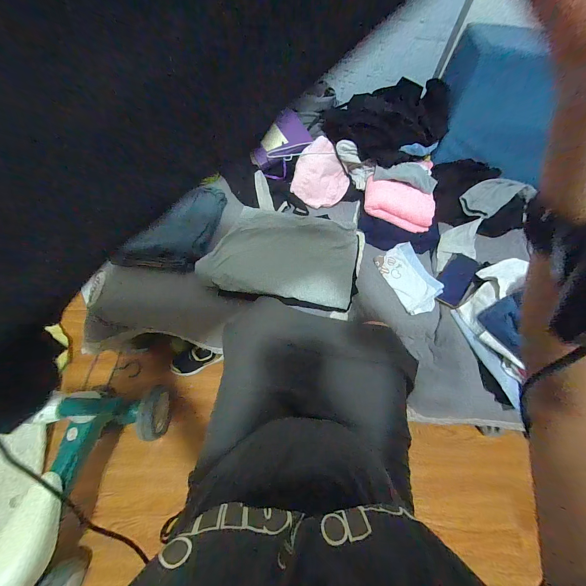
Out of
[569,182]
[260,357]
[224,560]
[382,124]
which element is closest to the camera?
[569,182]

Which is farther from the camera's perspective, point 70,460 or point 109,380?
point 109,380

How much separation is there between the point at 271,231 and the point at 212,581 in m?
0.598

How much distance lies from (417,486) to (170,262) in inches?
40.91

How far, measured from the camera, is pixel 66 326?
935 millimetres

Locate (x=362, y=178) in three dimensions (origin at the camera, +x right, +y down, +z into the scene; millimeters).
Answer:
(200, -332, 763)

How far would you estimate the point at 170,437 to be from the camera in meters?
0.869

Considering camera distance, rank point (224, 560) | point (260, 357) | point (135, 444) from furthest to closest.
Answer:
1. point (135, 444)
2. point (260, 357)
3. point (224, 560)

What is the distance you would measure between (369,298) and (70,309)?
3.334 ft

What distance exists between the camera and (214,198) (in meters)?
0.717

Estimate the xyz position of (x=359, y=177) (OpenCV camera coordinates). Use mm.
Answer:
(194, -335, 767)

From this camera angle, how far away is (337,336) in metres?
0.565

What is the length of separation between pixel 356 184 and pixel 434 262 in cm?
31.4

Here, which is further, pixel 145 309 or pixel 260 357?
pixel 145 309

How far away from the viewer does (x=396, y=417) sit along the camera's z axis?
50.1cm

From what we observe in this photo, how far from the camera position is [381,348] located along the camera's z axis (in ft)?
1.824

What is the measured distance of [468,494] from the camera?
78.3cm

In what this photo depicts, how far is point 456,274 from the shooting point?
67.0 cm

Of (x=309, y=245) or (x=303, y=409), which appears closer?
(x=303, y=409)

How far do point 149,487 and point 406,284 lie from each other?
968 millimetres

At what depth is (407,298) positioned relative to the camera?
2.153 feet

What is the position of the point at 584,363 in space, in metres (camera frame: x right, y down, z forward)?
(0.200, 0.049, 0.181)

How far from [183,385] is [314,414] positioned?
0.591 metres
